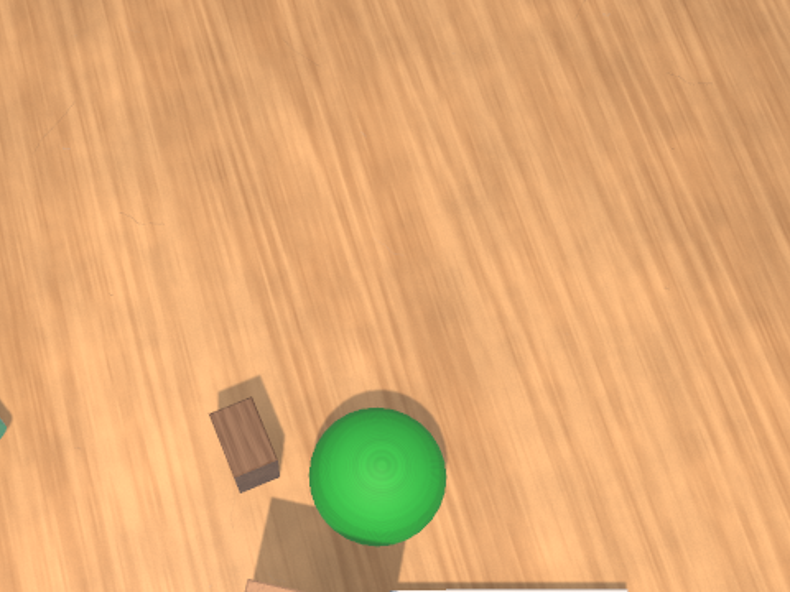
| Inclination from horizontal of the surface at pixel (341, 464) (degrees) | 34 deg |
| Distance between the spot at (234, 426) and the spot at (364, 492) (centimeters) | 6.9 cm |
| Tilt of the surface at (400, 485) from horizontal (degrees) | 22 deg |
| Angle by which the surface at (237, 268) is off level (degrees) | 0 deg |
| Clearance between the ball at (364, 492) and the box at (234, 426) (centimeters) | 1.5 cm |
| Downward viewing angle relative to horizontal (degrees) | 71 deg |
